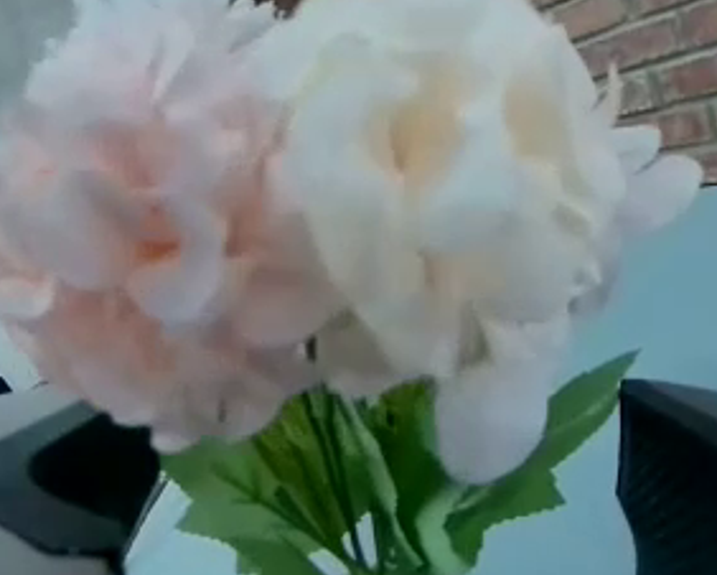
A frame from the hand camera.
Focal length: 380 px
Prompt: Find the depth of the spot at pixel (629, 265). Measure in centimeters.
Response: 36.5

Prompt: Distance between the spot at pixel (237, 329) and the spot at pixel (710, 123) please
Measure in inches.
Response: 21.9

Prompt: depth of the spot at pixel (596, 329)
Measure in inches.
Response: 12.7

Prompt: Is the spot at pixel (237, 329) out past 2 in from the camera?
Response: Yes

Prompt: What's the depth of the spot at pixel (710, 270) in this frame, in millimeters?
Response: 288

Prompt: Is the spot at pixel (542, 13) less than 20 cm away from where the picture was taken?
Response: No

